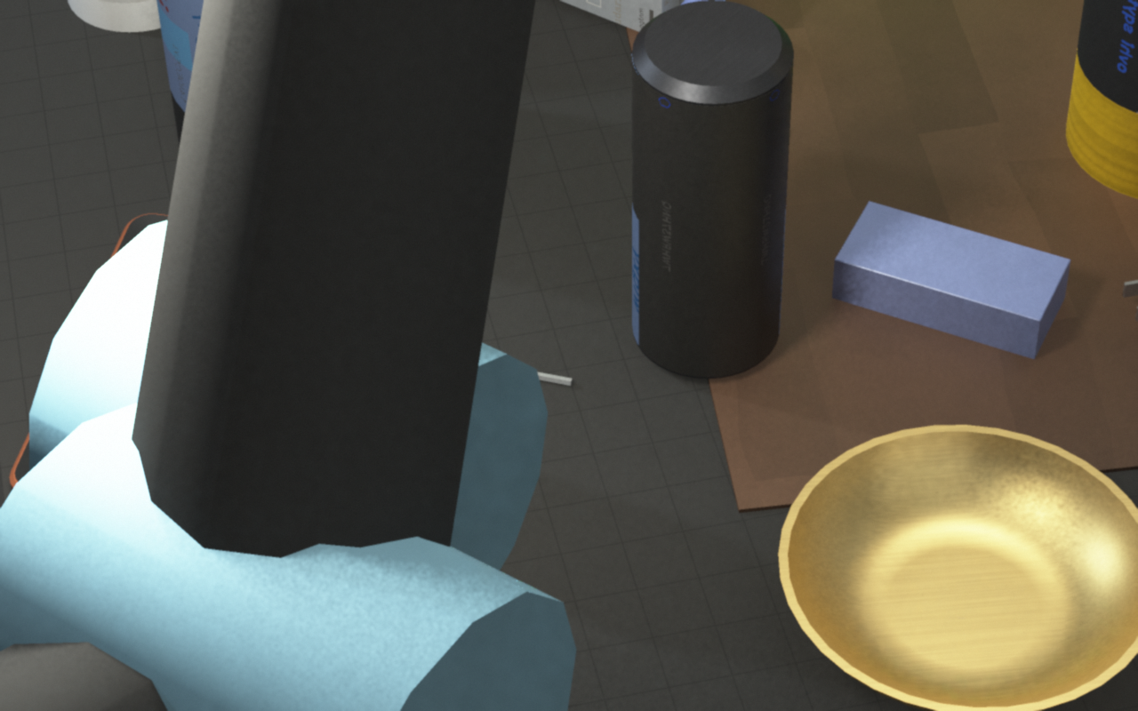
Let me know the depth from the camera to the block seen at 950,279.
About 988 mm
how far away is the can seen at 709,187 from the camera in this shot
About 913 mm
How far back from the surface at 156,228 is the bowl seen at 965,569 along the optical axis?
About 229 mm
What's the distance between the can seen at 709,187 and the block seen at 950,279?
About 121 mm
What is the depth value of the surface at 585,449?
About 962 mm
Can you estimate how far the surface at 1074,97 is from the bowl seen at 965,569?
About 226 mm
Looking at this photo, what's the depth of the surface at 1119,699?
About 881 mm
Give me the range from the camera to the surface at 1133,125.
About 1024 mm
